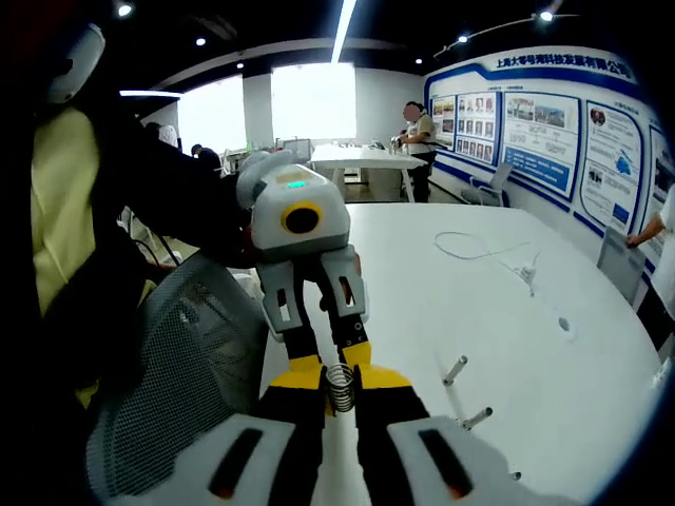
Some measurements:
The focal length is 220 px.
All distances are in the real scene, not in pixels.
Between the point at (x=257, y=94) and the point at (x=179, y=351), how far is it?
Around 5041mm.

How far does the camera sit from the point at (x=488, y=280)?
Roughly 427mm.

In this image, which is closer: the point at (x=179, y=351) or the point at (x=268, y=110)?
I'd say the point at (x=179, y=351).

